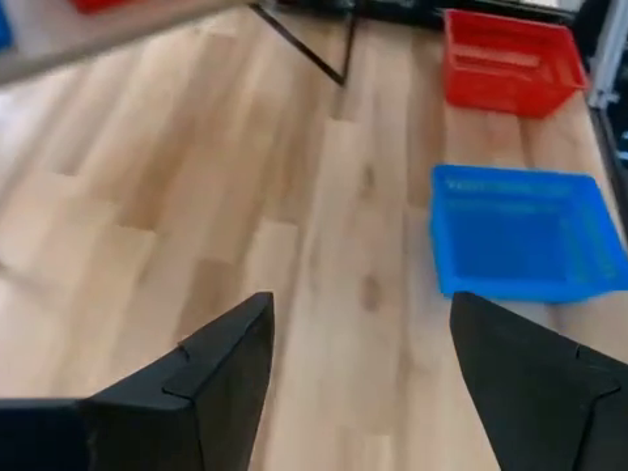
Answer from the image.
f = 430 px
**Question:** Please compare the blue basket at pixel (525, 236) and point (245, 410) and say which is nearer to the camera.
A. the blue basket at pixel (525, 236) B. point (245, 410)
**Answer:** B.

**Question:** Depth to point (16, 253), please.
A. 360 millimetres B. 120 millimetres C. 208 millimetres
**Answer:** A.

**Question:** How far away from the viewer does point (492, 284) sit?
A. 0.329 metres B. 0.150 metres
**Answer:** A.

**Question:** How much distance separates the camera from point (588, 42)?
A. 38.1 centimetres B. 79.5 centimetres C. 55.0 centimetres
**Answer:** C.

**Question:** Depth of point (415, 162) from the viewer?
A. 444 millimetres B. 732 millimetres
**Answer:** A.

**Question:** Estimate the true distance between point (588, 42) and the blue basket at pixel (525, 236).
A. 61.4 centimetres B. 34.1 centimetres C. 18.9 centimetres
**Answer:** B.

